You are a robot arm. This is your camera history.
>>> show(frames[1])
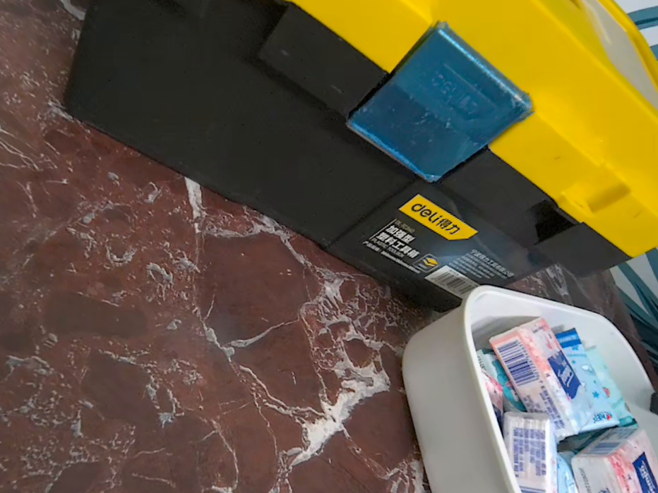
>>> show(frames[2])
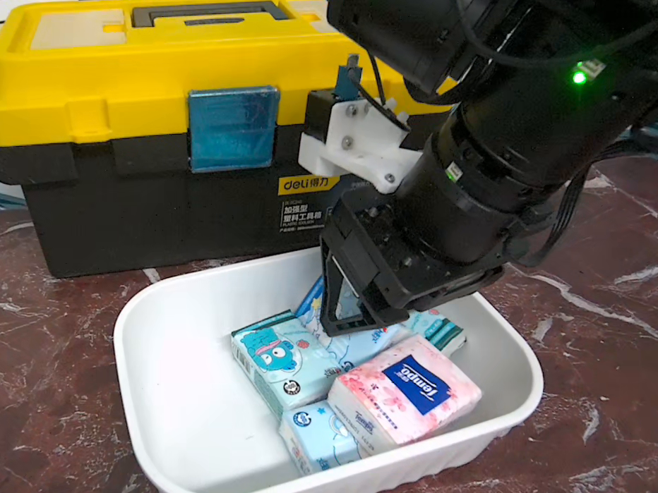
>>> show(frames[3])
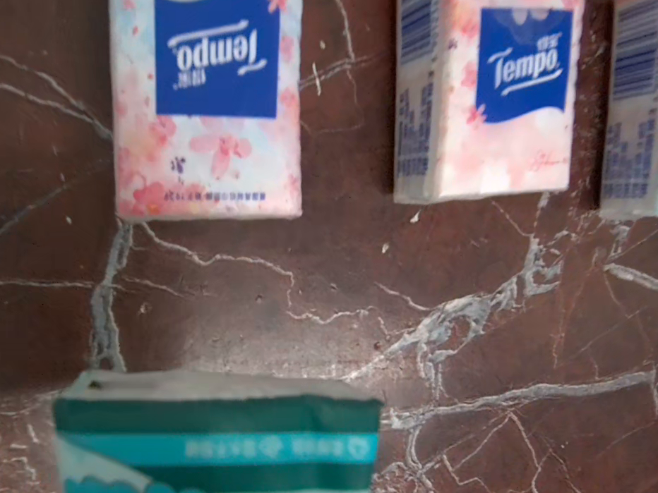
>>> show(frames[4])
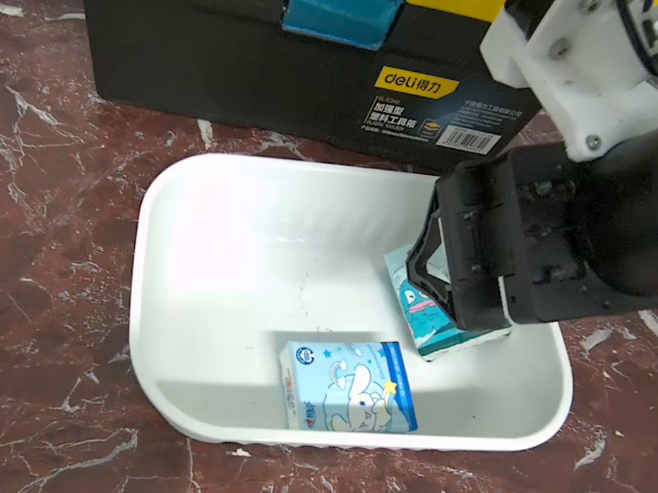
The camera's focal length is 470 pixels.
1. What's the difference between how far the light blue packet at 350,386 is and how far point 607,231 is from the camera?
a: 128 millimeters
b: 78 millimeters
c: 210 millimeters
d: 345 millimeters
b
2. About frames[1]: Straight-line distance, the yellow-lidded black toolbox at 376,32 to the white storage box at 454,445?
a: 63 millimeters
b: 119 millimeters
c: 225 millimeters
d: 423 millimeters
c
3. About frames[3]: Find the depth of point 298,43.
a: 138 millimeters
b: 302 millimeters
a
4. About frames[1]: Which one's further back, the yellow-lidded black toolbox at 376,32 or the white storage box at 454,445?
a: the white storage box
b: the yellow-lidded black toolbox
a
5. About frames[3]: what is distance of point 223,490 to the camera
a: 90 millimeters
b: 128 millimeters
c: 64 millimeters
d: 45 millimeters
c
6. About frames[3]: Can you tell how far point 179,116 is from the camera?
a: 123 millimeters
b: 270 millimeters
a
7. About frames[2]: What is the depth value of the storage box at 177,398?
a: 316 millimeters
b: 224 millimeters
a
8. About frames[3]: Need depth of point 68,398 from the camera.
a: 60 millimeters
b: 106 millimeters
a
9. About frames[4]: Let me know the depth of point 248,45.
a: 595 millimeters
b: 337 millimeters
b
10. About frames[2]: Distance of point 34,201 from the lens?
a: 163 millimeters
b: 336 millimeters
b
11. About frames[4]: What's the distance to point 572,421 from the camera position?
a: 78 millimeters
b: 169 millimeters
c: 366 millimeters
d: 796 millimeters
c
